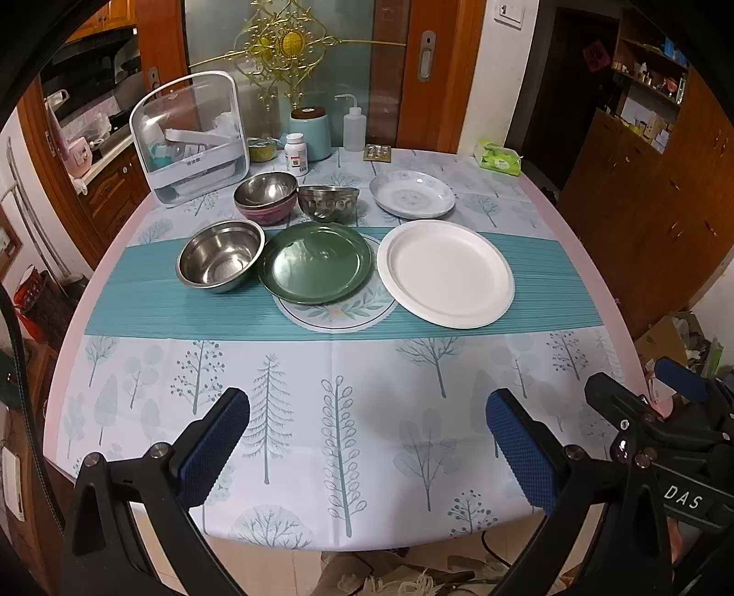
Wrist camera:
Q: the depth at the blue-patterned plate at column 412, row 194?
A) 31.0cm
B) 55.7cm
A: B)
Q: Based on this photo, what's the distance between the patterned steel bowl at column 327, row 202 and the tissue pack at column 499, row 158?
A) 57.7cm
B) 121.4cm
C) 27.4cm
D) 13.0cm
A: A)
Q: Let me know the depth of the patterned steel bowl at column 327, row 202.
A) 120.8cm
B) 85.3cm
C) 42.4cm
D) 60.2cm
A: C)
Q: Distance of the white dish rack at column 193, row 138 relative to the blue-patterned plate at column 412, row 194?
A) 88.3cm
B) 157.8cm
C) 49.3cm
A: C)
